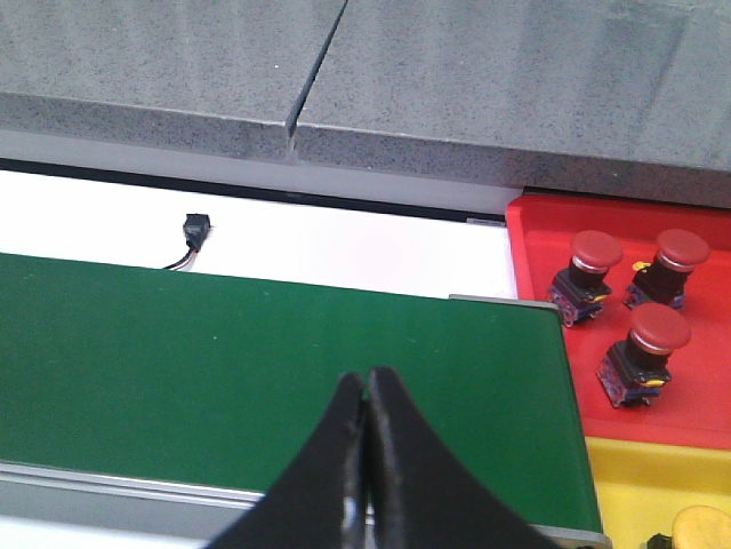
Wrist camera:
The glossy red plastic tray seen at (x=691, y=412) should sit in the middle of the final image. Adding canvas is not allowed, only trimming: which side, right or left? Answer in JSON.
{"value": "left"}
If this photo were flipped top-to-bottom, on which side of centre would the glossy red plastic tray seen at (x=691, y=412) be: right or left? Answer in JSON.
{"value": "right"}
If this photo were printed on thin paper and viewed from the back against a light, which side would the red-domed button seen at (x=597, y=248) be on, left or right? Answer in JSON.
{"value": "left"}
